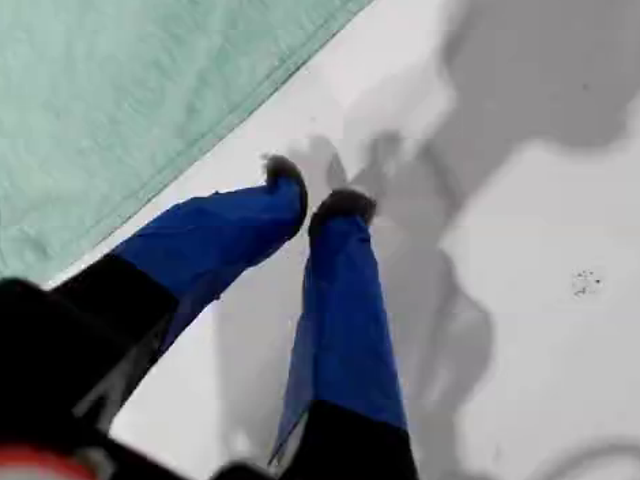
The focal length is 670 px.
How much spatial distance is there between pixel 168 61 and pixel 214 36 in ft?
0.060

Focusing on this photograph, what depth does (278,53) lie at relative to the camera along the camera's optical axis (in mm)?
181

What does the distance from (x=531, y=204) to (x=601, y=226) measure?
0.62 inches

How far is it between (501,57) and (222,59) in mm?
76

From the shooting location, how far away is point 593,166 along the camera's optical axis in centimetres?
15.2

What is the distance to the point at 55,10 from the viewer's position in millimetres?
216

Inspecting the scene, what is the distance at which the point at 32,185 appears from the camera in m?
0.231

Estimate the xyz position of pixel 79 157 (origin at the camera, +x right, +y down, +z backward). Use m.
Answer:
(-0.078, -0.027, -0.220)

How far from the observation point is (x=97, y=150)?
0.216 m

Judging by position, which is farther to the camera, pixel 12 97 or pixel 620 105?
pixel 12 97

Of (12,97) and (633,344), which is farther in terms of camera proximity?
(12,97)

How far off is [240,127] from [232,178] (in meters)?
0.015

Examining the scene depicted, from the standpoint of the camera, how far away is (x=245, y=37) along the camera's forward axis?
18.4 cm

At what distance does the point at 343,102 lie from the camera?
17.4cm

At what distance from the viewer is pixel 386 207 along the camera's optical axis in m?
0.173

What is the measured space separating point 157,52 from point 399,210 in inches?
3.44

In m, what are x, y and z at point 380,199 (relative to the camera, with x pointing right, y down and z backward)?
(0.016, -0.011, -0.173)

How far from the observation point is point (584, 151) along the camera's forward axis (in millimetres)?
152

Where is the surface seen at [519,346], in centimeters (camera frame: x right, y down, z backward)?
(4.9, 2.6, -16.4)

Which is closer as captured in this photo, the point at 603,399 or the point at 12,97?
the point at 603,399

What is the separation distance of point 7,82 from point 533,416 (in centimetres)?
19.6
